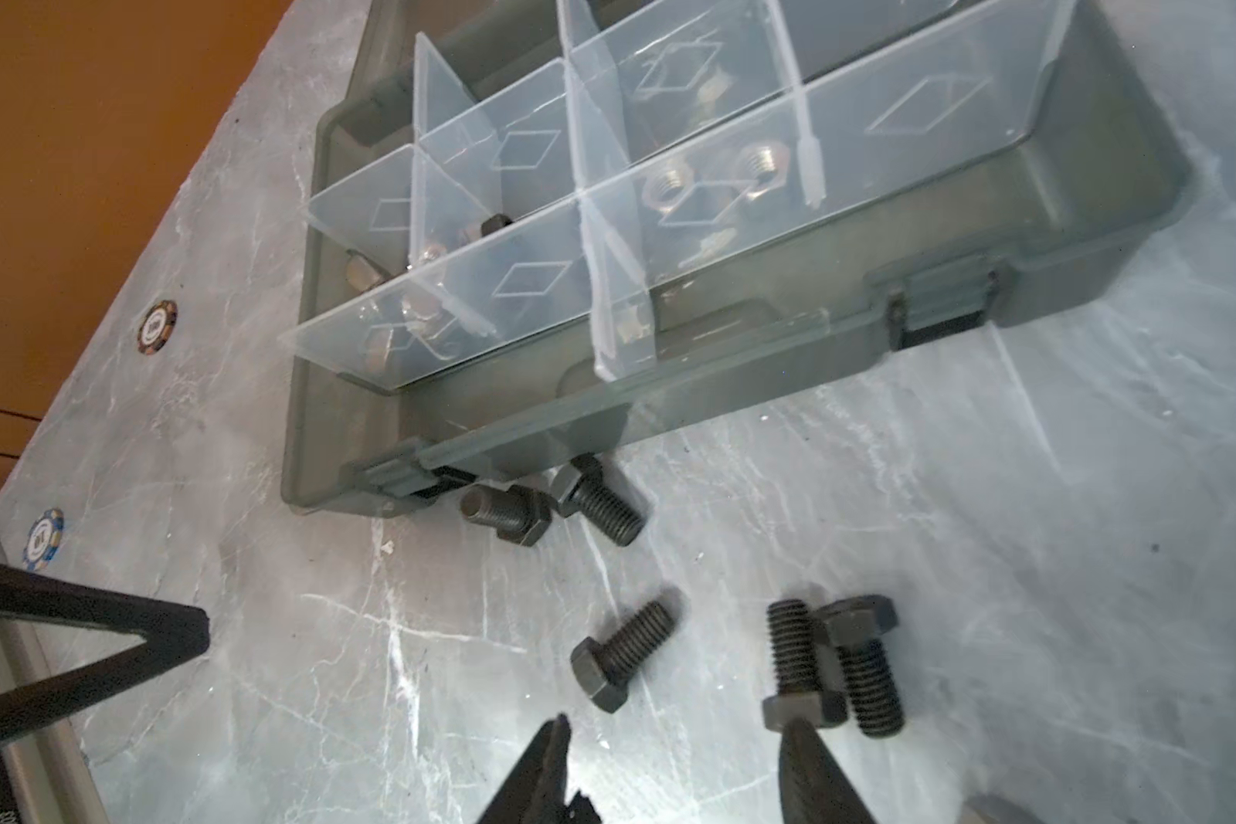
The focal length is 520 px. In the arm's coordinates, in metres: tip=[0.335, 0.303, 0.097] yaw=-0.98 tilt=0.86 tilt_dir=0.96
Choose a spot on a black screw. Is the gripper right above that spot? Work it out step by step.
Black screw: at (799, 674)
Going straight down, the gripper lands at: (766, 695)
Gap right in the picture: about 0.013 m
Gap up in the picture: about 0.007 m
Picture right, in the arm's axes = (cos(yaw), sin(yaw)) = (cos(-0.98), sin(-0.98)) = (0.557, -0.830)
Picture up, in the arm's axes = (-sin(yaw), cos(yaw)) = (0.830, 0.557)
Move = gap right * picture right + gap up * picture up = 0.013 * (0.557, -0.830) + 0.007 * (0.830, 0.557) = (0.013, -0.007) m
Goal = tip + move = (0.335, 0.303) + (0.013, -0.007) = (0.348, 0.296) m
Length of the move = sqrt(0.013^2 + (-0.007)^2) = 0.015 m
Lined up (within 0.02 m)? 0.015 < 0.02, so yes
